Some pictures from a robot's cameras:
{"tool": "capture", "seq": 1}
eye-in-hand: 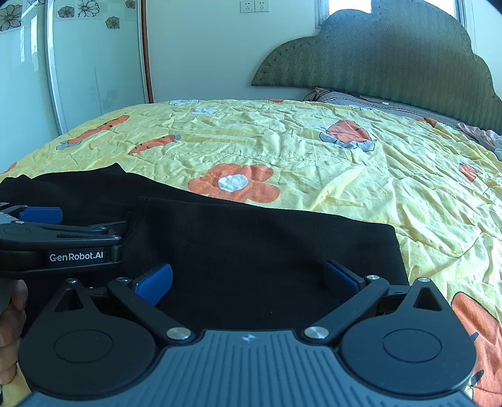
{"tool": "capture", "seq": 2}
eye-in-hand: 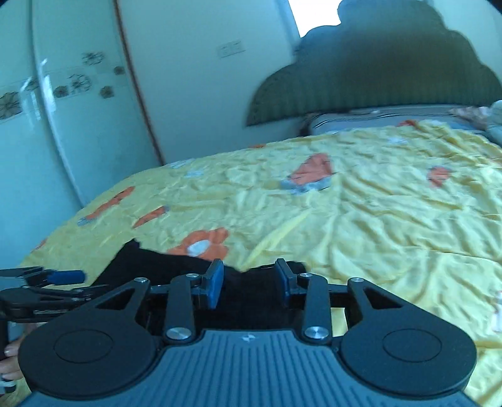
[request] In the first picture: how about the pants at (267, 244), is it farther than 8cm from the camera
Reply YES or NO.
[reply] YES
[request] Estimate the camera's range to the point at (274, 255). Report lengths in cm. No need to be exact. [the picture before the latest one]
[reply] 14
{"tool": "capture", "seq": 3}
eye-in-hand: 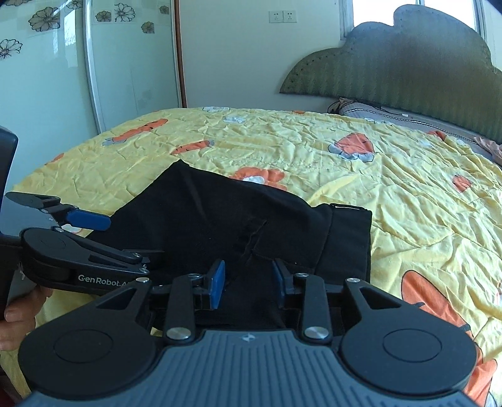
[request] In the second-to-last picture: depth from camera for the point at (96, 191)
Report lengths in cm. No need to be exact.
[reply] 111
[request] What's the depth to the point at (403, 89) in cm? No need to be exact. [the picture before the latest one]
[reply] 109
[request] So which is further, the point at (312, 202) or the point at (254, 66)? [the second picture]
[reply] point at (254, 66)
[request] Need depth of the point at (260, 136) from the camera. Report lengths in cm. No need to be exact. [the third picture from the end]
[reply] 37
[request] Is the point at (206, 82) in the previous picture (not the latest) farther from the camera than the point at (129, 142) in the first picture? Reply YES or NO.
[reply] YES
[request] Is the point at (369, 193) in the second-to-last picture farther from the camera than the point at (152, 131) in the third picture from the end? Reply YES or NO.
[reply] NO
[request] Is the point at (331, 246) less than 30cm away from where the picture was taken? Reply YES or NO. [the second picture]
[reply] YES
